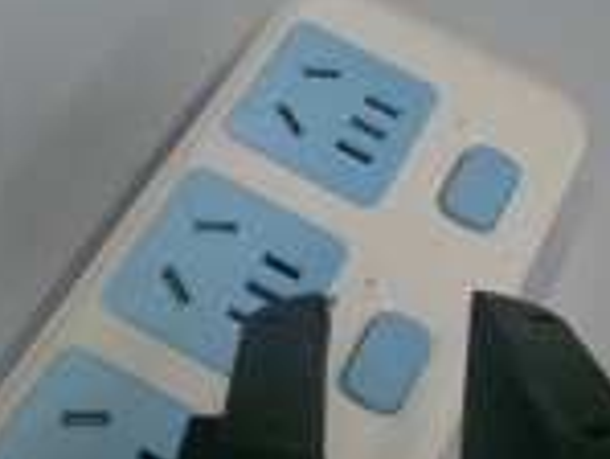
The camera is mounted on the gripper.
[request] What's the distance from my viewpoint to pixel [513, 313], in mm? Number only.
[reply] 99
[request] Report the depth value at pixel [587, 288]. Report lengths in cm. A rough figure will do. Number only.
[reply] 20
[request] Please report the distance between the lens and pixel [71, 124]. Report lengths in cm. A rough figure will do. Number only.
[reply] 21
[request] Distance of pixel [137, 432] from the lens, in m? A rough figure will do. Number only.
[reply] 0.15
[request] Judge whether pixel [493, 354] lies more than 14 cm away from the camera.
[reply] no
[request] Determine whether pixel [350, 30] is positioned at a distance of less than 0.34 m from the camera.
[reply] yes
